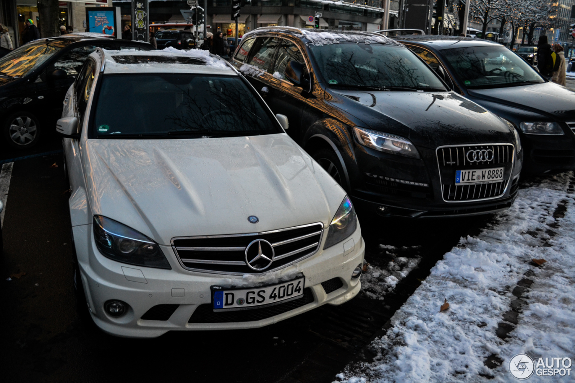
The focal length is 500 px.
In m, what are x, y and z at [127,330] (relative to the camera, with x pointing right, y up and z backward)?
(-0.85, -0.74, -2.66)

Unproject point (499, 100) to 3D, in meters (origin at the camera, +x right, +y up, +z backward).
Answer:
(2.75, 1.18, -6.49)

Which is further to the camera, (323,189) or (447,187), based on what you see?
(447,187)

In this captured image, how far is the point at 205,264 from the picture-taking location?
2664 mm

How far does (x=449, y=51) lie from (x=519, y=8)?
58315 millimetres

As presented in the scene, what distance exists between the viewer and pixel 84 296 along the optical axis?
2.86m

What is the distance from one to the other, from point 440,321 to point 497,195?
1.81 m

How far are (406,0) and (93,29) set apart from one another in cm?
1377

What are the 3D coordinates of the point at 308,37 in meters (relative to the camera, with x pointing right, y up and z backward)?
(0.25, 1.85, -6.00)

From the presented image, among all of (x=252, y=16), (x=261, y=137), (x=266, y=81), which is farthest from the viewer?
(x=252, y=16)

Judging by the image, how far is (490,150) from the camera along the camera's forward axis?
4.51m

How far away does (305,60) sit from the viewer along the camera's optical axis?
571 cm

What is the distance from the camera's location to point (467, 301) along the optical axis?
362 centimetres

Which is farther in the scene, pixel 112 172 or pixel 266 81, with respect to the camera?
pixel 266 81

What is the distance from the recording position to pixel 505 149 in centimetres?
461

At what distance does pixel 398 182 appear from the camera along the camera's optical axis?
14.3 ft

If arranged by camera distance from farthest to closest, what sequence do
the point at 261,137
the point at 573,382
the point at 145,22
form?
1. the point at 145,22
2. the point at 261,137
3. the point at 573,382

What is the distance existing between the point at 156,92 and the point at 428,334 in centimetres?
272

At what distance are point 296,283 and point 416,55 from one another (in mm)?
4381

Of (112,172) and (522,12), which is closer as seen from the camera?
(112,172)

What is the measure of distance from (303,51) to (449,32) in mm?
64815

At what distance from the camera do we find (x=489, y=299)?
3658 millimetres

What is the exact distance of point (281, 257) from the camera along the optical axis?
2.79m
